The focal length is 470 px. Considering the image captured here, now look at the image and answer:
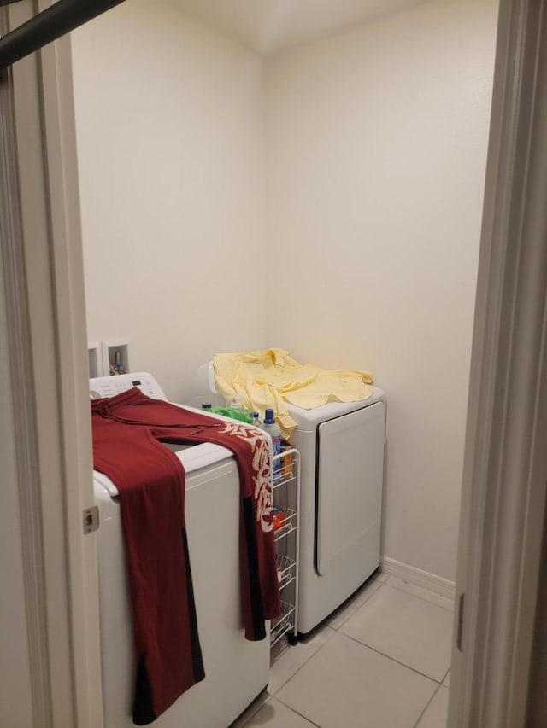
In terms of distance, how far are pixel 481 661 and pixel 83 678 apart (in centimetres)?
85

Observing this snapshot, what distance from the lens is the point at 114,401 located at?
1729mm

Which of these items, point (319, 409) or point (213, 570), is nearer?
point (213, 570)

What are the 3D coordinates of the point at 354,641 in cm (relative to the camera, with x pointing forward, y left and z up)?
(204, -35, -120)

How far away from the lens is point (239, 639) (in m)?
1.56

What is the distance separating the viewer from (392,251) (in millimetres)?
2270

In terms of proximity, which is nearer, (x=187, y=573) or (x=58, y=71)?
(x=58, y=71)

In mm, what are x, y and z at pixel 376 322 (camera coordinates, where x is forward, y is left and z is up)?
(2357, -512, 208)

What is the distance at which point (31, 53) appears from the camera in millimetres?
718

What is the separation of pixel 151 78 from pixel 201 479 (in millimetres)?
1709

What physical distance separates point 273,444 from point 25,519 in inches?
39.9

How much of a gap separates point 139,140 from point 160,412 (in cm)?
118

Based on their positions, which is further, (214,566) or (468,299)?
(468,299)

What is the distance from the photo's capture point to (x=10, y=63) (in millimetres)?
738

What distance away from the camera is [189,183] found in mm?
2230

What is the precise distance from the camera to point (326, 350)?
100 inches

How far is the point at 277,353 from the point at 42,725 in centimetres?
176

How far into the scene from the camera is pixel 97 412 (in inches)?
64.8

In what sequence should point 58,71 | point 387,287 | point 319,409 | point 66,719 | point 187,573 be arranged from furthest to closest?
1. point 387,287
2. point 319,409
3. point 187,573
4. point 66,719
5. point 58,71

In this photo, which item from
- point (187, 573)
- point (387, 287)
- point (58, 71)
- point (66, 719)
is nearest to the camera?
point (58, 71)

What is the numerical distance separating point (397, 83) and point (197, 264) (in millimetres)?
1228

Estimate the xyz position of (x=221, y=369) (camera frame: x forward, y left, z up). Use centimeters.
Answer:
(215, 23, -3)

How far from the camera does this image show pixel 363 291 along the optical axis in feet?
7.80
